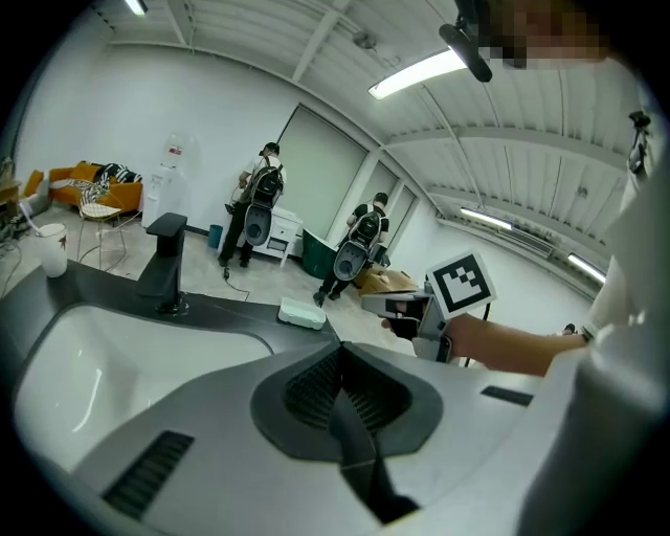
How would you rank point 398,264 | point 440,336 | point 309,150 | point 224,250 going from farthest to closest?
point 398,264, point 309,150, point 224,250, point 440,336

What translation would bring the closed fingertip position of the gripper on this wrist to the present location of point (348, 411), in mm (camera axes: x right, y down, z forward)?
(10, 206, 109)

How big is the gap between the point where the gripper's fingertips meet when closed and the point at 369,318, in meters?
2.255

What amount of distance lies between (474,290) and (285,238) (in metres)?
2.331

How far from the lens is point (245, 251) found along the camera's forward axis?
1.901 metres

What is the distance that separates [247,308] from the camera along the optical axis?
347mm

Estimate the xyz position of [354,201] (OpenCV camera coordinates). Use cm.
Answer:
(32.2, -127.5, 299.5)

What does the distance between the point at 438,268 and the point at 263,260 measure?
98.51 inches

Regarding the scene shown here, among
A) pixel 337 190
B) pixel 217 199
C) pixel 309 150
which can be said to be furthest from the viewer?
pixel 337 190

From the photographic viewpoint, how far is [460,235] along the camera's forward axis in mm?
3899

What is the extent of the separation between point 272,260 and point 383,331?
2033 mm

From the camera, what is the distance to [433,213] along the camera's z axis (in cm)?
417.3

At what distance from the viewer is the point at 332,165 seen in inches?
103.16

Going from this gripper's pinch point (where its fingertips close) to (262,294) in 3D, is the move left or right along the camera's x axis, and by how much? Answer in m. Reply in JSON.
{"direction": "left", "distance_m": 0.830}

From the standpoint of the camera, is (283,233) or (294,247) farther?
(294,247)

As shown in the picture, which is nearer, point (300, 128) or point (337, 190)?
point (300, 128)

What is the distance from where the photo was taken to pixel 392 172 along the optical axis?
3.155 m

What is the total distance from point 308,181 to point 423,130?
208.7 cm

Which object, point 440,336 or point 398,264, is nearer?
point 440,336

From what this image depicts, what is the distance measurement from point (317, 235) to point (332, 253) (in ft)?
2.584

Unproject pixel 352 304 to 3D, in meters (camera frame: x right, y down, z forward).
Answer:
(0.219, 0.600, 2.397)

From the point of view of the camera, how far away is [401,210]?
3.843 m

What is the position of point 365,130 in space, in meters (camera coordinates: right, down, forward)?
(0.482, -2.359, 2.228)

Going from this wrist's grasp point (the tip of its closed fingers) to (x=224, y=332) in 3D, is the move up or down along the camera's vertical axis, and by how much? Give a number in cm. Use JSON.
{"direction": "down", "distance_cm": 8.0}

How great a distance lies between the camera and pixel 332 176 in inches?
106.65

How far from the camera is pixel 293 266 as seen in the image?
2658 mm

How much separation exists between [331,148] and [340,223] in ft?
4.704
